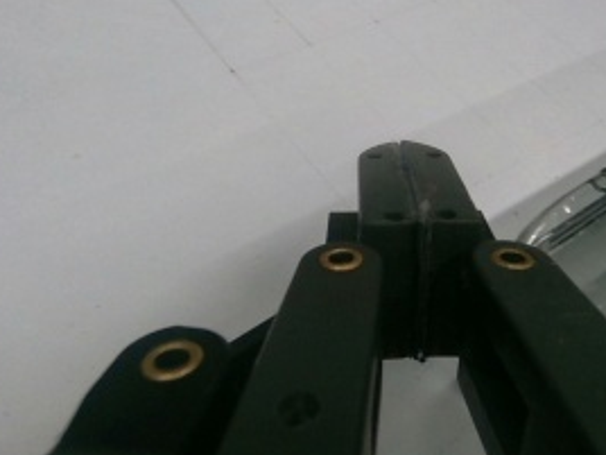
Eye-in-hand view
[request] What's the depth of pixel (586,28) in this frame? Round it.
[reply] 19 cm.
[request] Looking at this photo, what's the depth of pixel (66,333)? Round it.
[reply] 12 cm.
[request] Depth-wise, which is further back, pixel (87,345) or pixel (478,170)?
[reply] Pixel (478,170).
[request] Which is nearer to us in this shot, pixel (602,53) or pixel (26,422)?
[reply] Pixel (26,422).
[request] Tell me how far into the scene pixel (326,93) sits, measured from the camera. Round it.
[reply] 16 cm.
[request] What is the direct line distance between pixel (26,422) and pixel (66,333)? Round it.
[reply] 2 cm.
